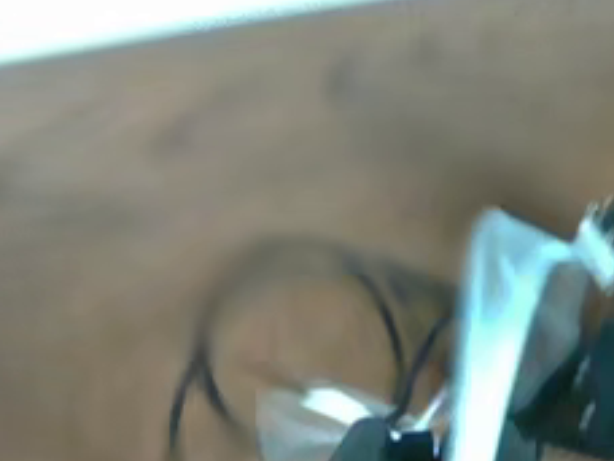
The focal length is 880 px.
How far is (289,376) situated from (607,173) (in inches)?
12.25

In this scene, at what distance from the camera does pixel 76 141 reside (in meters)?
0.554

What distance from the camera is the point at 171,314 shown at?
501 millimetres

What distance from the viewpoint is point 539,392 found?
40.3cm

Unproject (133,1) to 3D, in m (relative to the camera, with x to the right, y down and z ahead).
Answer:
(-0.115, -0.155, 0.601)

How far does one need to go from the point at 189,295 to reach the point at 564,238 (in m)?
0.263

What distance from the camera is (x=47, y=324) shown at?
482 mm

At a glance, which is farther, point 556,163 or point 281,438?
point 556,163

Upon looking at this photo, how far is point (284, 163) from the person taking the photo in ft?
1.910

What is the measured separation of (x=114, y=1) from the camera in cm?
59.4

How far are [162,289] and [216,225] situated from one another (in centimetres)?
5.6

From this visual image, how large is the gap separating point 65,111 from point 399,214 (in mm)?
219

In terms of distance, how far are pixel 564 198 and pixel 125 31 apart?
13.11 inches

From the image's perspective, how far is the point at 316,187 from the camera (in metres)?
0.577

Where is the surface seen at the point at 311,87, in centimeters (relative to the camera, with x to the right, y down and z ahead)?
(0.4, -10.3, 62.9)

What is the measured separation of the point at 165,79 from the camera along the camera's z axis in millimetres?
599

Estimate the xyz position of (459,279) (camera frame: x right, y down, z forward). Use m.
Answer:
(0.099, 0.031, 0.561)

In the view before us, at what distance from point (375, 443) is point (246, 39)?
1.898 ft

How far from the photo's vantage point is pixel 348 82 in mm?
640
